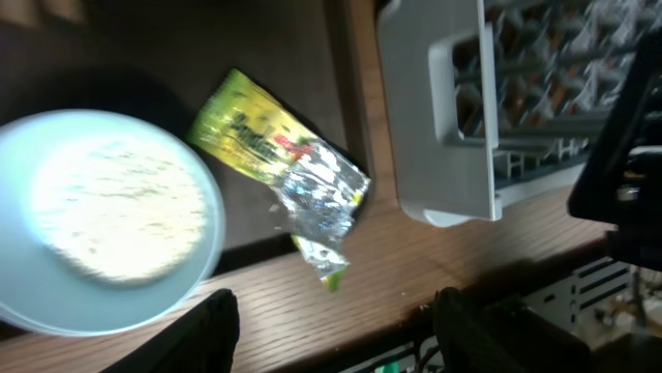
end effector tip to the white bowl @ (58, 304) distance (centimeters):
17
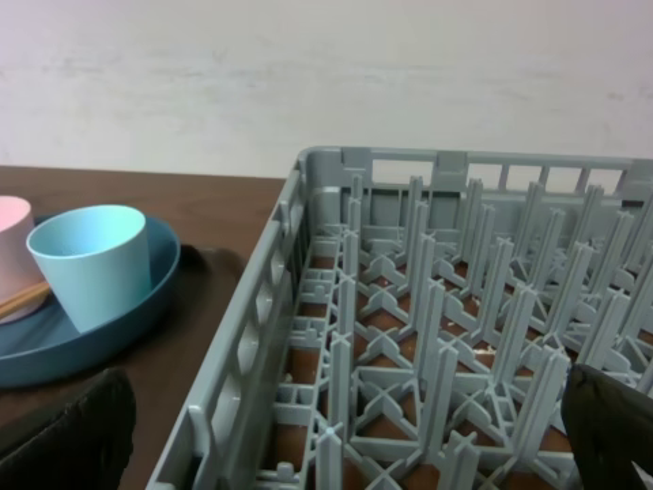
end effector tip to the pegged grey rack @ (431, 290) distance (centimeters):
18
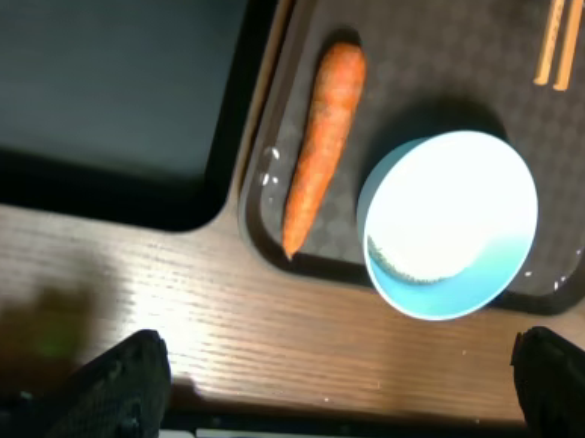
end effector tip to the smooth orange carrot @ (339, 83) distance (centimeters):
20
